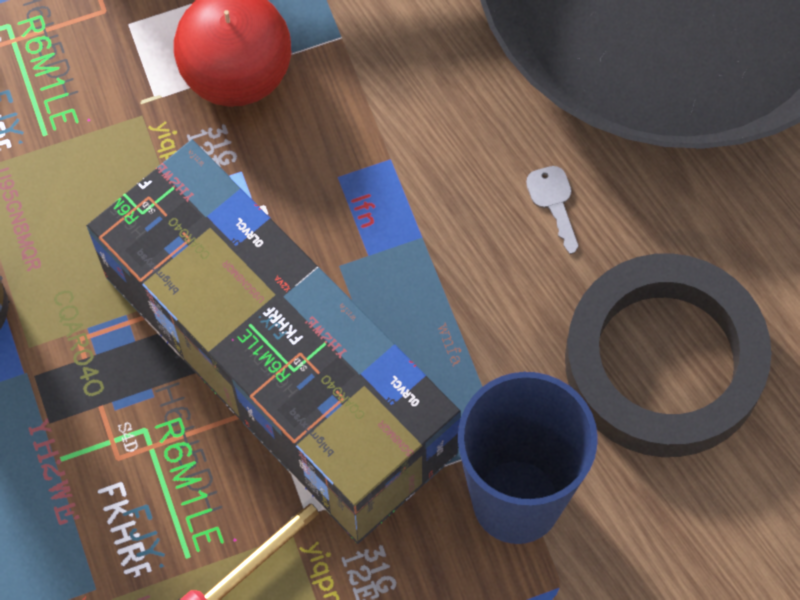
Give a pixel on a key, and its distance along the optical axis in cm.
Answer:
(553, 200), 117.3 cm

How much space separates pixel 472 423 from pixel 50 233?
0.954ft

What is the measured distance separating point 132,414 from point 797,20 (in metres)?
0.448

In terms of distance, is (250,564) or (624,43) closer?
(250,564)

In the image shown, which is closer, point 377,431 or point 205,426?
point 377,431

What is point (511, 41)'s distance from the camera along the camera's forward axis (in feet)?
3.861

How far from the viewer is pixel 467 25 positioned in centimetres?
121.7

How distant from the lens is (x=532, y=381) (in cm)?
102.1

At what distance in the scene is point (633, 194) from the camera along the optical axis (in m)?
1.177

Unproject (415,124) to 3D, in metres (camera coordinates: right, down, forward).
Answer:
(0.009, -0.101, 1.194)

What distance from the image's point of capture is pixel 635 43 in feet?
3.962

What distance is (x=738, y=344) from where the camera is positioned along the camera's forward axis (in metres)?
1.122

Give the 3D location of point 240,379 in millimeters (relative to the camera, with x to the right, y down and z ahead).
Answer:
(-81, 41, 1058)

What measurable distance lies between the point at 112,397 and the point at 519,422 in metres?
0.229

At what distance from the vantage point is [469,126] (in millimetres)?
1193

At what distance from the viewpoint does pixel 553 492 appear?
43.69 inches

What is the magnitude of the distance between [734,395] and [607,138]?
6.92 inches

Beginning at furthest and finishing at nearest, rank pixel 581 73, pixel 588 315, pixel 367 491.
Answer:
1. pixel 581 73
2. pixel 588 315
3. pixel 367 491
